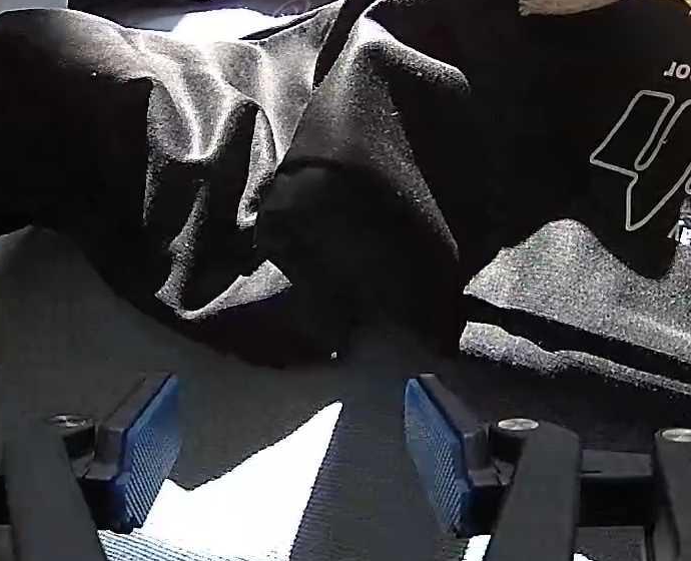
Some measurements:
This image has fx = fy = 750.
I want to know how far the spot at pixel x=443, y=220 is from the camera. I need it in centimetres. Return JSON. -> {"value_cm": 17.7}
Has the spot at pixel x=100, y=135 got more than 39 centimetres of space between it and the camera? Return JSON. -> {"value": false}
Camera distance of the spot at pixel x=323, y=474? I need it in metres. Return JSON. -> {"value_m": 0.197}
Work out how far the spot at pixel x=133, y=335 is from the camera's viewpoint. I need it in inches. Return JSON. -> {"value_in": 10.9}
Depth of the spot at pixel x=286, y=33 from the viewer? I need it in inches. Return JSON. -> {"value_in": 14.1}
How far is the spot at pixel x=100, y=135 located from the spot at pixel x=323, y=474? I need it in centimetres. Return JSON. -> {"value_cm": 14.2}
